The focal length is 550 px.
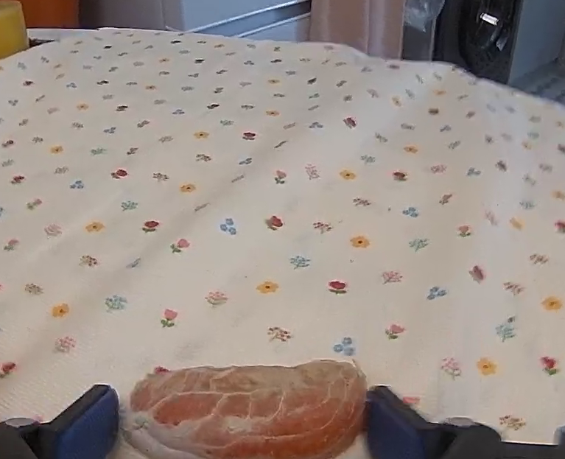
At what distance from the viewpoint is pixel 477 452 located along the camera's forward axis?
0.081 meters

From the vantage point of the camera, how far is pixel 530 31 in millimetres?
1945

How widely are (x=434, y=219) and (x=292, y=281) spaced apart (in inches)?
2.98

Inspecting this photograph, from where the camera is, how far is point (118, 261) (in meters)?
0.214

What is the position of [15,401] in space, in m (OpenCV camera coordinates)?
(-0.087, 0.056, 0.159)

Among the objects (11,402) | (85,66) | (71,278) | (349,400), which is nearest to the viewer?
(349,400)

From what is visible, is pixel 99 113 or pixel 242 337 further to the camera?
pixel 99 113

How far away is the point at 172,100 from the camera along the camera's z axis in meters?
0.334

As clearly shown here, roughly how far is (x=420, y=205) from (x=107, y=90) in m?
0.220

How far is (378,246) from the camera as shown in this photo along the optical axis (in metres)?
0.227

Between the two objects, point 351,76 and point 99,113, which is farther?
point 351,76

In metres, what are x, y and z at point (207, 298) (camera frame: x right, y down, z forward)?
(-0.028, 0.025, 0.201)

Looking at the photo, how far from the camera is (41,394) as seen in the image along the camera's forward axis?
0.530 ft

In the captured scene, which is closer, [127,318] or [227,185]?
[127,318]

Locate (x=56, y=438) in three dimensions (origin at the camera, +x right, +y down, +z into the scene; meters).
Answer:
(-0.044, 0.041, 0.096)

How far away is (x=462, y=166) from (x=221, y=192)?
4.91 inches

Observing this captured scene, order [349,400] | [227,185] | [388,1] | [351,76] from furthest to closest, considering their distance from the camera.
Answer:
[388,1] > [351,76] > [227,185] > [349,400]

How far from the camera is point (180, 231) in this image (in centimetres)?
22.2

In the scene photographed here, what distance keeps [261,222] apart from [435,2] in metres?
1.306

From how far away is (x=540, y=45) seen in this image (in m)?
2.080

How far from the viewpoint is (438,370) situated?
172 mm

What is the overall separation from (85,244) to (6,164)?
0.095m

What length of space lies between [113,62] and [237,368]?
0.318 meters
